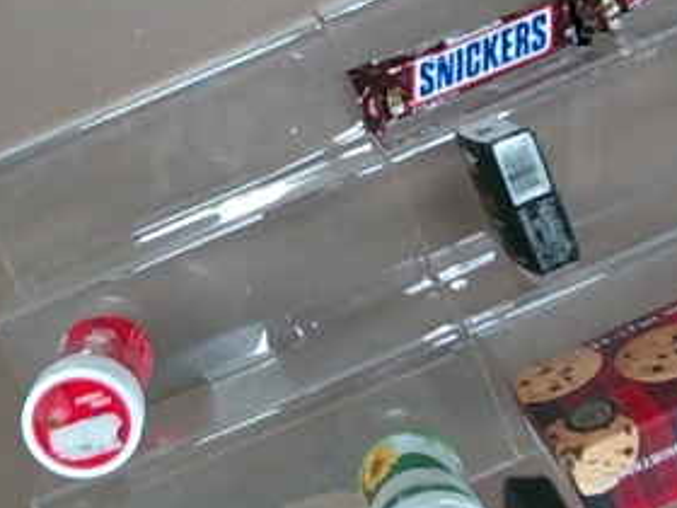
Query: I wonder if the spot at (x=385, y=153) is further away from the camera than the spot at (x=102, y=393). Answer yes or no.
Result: yes
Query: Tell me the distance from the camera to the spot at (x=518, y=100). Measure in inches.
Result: 22.5
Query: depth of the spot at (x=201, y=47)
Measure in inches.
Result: 22.1
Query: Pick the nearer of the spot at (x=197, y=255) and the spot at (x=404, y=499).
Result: spot at (x=404, y=499)
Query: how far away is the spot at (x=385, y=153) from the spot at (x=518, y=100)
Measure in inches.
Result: 3.6
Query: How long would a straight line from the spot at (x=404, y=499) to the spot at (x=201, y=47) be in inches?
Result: 12.1
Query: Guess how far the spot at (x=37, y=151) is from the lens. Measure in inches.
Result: 22.2
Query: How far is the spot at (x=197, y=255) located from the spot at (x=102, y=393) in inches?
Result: 8.0
